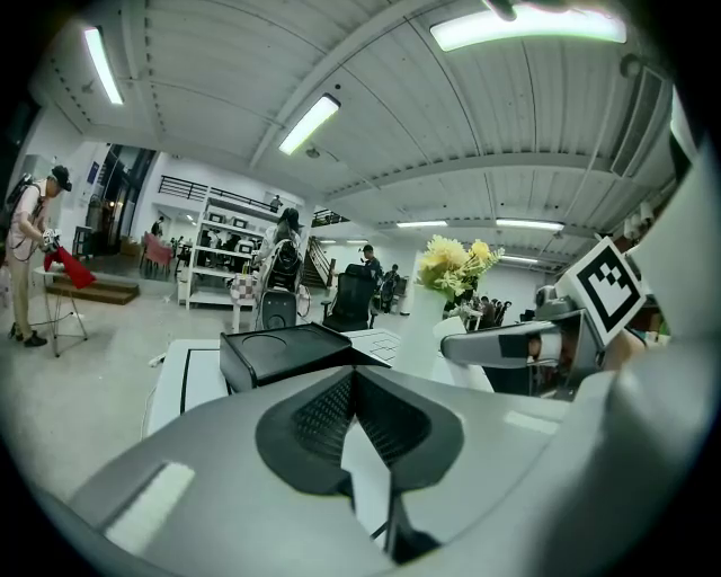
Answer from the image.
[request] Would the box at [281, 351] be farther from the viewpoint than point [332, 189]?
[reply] No
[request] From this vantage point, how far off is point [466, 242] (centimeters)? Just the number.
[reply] 451.1
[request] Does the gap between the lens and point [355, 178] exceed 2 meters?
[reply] Yes
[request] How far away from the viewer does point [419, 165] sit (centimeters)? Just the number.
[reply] 221.2
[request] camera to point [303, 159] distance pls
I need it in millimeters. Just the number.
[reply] 2572
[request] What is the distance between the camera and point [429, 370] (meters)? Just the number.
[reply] 0.323
